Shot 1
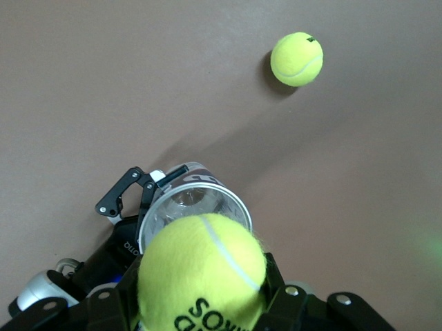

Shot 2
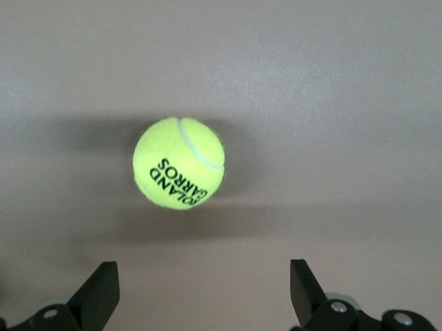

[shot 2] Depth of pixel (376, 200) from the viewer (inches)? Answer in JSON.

{"result_in": 10.5}

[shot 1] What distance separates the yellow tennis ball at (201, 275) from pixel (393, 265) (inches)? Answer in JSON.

{"result_in": 20.2}

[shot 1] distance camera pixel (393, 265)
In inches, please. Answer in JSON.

{"result_in": 19.2}

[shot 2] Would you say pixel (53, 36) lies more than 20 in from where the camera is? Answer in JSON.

{"result": false}

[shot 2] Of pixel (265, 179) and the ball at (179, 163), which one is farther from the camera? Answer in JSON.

{"result": "pixel (265, 179)"}

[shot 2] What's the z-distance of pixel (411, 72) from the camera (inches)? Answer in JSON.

{"result_in": 9.7}

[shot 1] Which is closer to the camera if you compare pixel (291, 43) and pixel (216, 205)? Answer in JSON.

{"result": "pixel (216, 205)"}

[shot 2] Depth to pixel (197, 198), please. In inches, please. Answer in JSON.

{"result_in": 8.4}

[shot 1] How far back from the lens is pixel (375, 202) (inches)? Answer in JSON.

{"result_in": 18.0}

